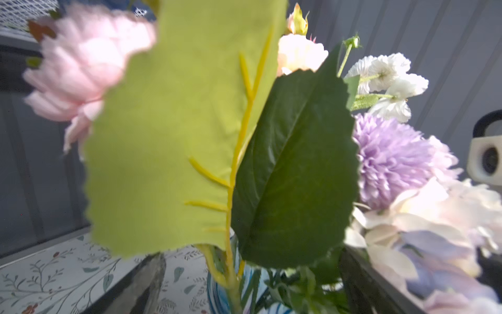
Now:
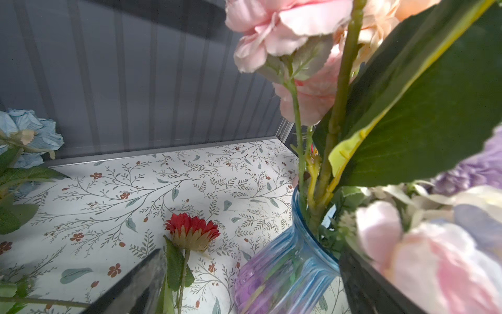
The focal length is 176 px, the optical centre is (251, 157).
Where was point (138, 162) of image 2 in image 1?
[56, 254]
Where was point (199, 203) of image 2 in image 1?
hidden
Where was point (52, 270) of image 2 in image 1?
out of view
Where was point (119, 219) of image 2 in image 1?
out of view
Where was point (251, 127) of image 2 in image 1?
hidden
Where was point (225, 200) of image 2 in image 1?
[176, 267]
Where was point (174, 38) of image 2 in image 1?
hidden
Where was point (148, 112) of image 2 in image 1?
[68, 189]
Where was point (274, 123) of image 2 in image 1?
hidden
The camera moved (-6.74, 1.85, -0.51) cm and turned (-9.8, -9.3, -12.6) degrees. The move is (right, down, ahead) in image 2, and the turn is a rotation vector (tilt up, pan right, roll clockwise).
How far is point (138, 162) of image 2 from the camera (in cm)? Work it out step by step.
Match in image 1: (56, 254)
Lens distortion: small, but non-square pixels can throw off triangulation
Depth by eye ≈ 41.9 cm
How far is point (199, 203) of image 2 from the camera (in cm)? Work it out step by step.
Match in image 1: hidden, so can't triangulate
Depth by eye ≈ 39.4 cm
